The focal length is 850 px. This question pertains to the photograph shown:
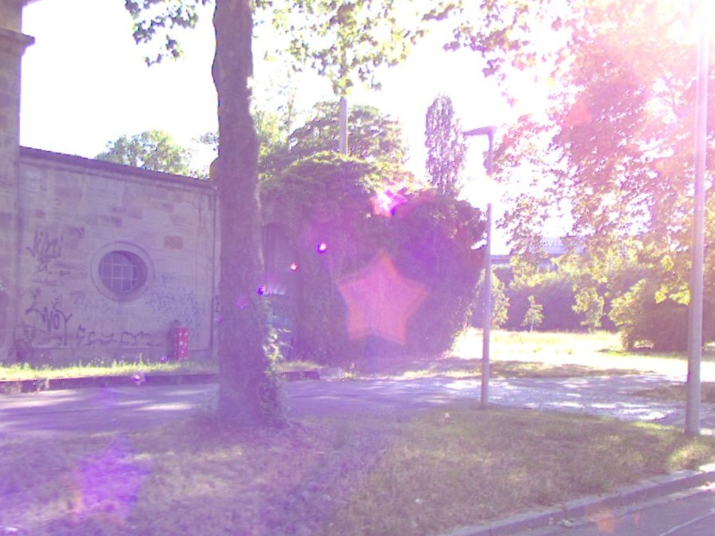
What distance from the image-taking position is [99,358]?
17620 millimetres

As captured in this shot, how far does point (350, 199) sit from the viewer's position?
25.2m

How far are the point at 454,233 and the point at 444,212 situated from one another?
82 centimetres

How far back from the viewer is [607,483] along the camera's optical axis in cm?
890

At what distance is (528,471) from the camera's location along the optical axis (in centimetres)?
880

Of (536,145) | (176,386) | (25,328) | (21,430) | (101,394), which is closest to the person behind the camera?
(21,430)

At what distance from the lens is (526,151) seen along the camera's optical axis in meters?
34.1

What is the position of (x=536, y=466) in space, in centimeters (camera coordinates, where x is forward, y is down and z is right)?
(912, 196, 179)

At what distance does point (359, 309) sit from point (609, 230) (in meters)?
13.8

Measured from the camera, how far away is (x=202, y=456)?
7623mm

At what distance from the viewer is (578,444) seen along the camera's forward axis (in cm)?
1069

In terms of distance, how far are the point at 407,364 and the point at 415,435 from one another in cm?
1539

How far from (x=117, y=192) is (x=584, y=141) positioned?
14623mm

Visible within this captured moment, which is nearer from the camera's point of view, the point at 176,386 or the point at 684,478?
the point at 684,478

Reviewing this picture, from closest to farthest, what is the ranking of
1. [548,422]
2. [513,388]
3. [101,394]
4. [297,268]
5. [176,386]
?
[548,422], [101,394], [176,386], [513,388], [297,268]

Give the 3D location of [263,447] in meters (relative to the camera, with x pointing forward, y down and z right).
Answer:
(8.32, 1.70, -0.92)

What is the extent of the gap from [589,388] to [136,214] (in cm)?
1111

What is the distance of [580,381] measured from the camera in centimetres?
2241

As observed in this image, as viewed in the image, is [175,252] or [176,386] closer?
[176,386]

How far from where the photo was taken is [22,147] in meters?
17.3

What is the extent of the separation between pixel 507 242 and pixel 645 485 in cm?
2519

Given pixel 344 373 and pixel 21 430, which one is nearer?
pixel 21 430

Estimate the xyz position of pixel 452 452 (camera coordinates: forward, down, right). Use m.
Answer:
(9.07, 1.84, 0.95)
